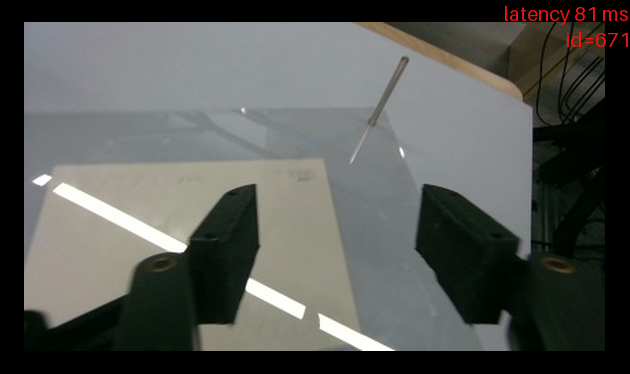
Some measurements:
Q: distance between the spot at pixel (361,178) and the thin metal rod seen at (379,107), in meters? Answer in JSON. {"estimate_m": 0.065}
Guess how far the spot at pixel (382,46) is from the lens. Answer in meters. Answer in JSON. {"estimate_m": 0.338}
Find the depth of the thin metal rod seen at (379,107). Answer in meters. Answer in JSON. {"estimate_m": 0.254}
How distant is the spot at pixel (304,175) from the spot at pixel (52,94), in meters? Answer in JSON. {"estimate_m": 0.198}
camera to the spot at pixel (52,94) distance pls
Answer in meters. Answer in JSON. {"estimate_m": 0.221}
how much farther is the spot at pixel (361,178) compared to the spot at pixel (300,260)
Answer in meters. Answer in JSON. {"estimate_m": 0.045}
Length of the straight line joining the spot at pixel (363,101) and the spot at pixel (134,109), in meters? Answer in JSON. {"estimate_m": 0.196}
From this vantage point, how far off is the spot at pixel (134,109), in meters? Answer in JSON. {"estimate_m": 0.228}
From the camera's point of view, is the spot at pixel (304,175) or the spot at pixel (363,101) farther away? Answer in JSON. {"estimate": "spot at pixel (363,101)"}
